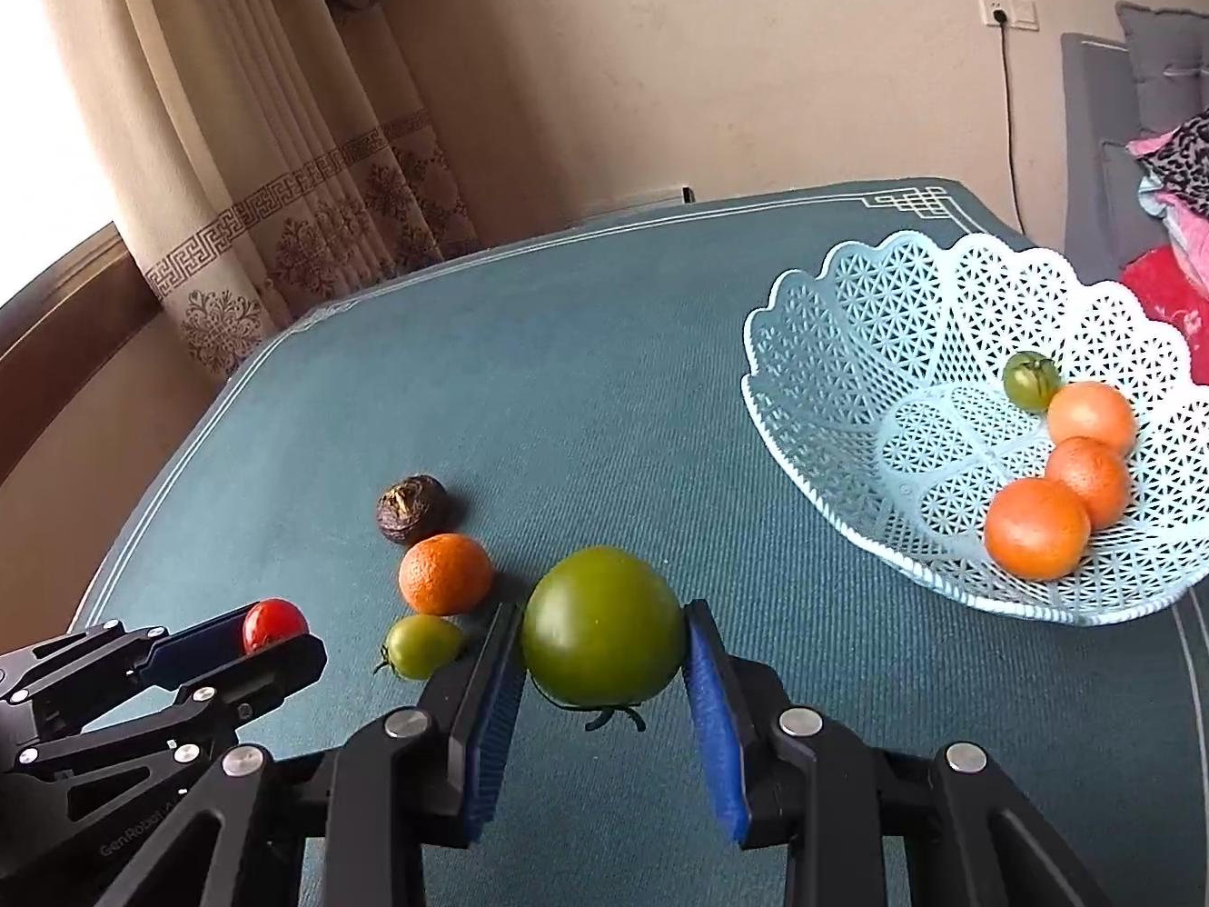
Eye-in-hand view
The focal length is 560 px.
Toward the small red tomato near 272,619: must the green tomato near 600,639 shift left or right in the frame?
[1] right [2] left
2
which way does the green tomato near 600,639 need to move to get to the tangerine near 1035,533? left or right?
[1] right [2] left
1
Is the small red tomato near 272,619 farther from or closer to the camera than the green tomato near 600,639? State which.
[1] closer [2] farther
2
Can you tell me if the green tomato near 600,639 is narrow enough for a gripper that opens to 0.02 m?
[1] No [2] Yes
1
